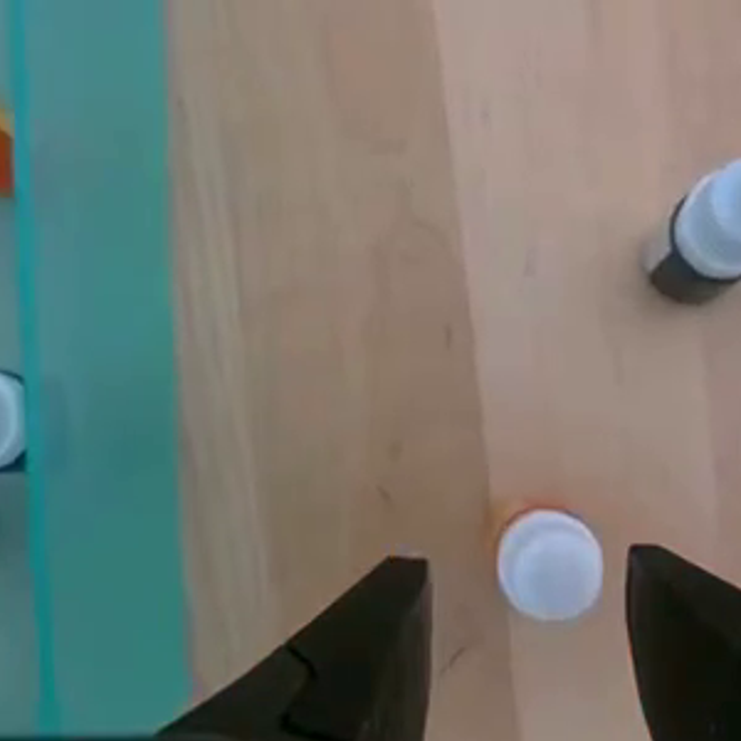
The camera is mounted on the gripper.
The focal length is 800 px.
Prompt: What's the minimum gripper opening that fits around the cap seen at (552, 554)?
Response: Probably around 0.016 m.

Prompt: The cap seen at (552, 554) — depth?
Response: Roughly 0.121 m.

